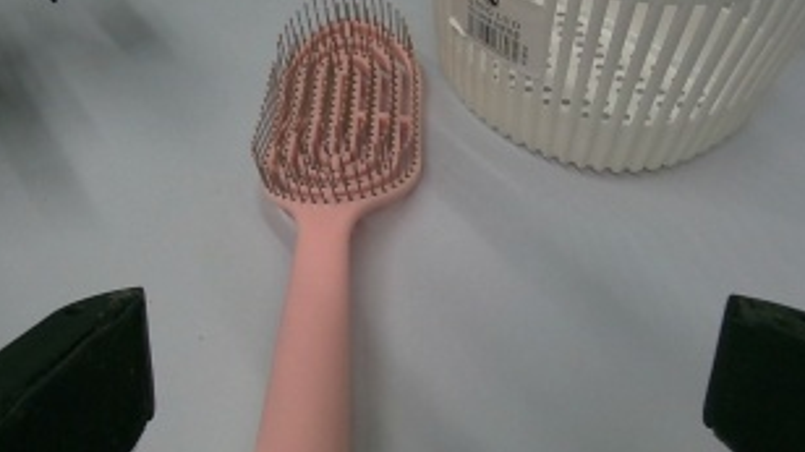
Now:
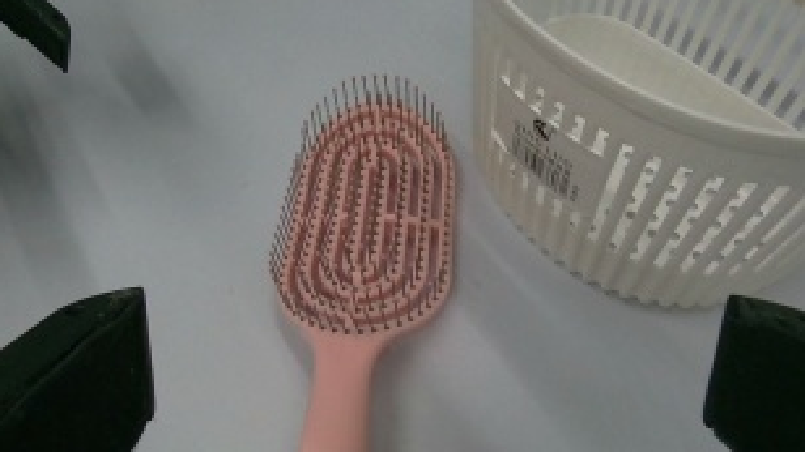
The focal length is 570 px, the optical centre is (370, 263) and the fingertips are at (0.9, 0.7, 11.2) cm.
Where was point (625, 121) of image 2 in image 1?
out of view
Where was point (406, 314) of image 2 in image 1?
[380, 187]
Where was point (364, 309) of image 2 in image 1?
[341, 185]
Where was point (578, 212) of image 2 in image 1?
[531, 76]
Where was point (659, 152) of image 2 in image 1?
out of view
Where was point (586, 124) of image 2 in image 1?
out of view
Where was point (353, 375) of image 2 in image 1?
[333, 235]
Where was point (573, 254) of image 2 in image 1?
[531, 128]
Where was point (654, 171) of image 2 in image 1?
[589, 9]
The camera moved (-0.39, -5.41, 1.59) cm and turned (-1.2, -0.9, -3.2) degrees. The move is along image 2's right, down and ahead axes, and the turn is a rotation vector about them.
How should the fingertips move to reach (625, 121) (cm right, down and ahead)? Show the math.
Same point in image 1: out of view, so can't triangulate
Estimated depth ~ 15.4 cm
Right of the camera = (x - centre x) * depth / focal length = (625 - 370) * 15.4 / 570 = 6.9 cm
Down from the camera = (y - centre y) * depth / focal length = (121 - 263) * 15.4 / 570 = -3.8 cm
Offset = (right, down, depth) - fingertips = (6.9, -3.8, 15.4) - (0.9, 0.7, 11.2) = (6.0, -4.5, 4.2) cm
Between the fingers? no
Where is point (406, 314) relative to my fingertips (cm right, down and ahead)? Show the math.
Same point in image 1: (380, 187)
Lens distortion: small
Without the rotation = (380, 187) rotated by (1.2, 0.9, 3.2) degrees = (394, 176)
Disparity in y = 176 - 314 = -138 px
Pixels from centre = 176 - 263 = -87 px
Depth = (focal length * move down - pixels from centre * move ahead) / disparity = (570 * (-5.41) - (-87) * 1.59) / (-138) = (-3083.7 - (-138.33)) / (-138) = -2945.37 / (-138) = 21.3 cm
Right of the camera = (x - centre x) * depth / focal length = (406 - 370) * 21.3 / 570 = 1.3 cm
Down from the camera = (y - centre y) * depth / focal length = (314 - 263) * 21.3 / 570 = 1.9 cm
Offset = (right, down, depth) - fingertips = (1.3, 1.9, 21.3) - (0.9, 0.7, 11.2) = (0.4, 1.2, 10.1) cm
Between the fingers? no
